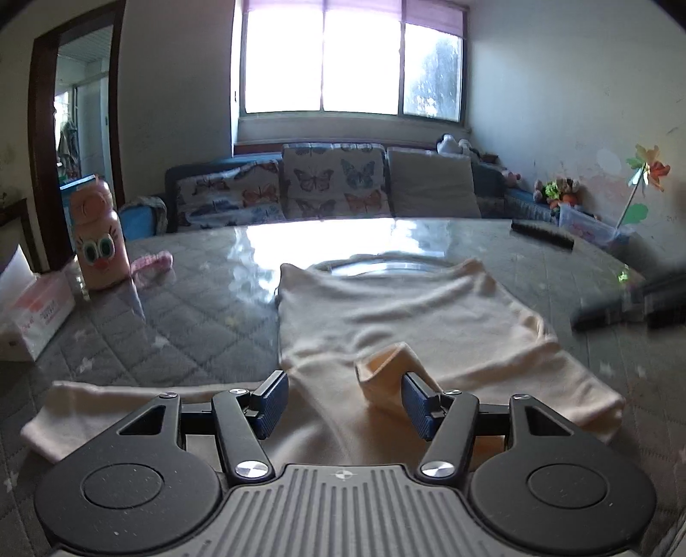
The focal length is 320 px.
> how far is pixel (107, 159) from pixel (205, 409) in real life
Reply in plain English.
The distance of pixel (205, 409) from pixel (107, 159) is about 440 cm.
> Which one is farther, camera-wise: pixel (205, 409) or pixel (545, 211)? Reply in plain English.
Out of pixel (205, 409) and pixel (545, 211), the one further from the camera is pixel (545, 211).
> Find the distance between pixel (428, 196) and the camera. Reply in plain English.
The range from the camera to pixel (428, 196) is 187 cm.
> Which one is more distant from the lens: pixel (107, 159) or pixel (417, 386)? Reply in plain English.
Of pixel (107, 159) and pixel (417, 386), the one with the larger depth is pixel (107, 159).
